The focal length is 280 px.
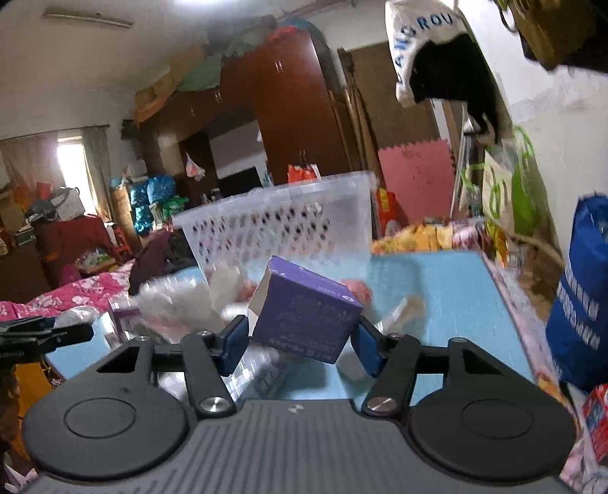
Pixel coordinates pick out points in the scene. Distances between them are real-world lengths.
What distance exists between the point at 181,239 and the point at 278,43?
2.180 metres

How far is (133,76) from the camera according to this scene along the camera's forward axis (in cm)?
292.7

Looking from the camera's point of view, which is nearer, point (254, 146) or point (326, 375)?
point (326, 375)

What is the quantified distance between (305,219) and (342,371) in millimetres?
172

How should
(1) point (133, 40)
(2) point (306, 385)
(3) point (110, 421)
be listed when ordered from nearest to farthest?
(3) point (110, 421), (2) point (306, 385), (1) point (133, 40)

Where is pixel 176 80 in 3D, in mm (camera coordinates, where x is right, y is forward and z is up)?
(-1523, 2756, 2127)

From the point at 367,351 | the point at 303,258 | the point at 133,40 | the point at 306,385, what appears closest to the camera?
the point at 367,351

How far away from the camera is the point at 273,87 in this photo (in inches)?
93.56

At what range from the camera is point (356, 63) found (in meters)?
2.457

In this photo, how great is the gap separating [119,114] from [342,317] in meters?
4.670

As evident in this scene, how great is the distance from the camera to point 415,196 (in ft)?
8.484

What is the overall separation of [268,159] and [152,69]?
2447mm

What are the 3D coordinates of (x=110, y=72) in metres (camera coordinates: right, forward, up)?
(-2.585, 2.570, 2.461)

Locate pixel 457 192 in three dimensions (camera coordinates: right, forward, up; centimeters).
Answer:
(103.1, 163.3, 40.7)

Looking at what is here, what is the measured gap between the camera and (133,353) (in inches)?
3.05

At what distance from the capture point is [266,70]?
2.335 metres

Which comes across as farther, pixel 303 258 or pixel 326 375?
pixel 303 258

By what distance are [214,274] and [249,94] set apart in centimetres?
277.8

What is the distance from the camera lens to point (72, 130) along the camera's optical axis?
2.630 metres

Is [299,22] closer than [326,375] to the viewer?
No

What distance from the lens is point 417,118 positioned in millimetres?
2430

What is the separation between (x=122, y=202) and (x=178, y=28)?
7.740 ft

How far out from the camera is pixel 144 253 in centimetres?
133.3
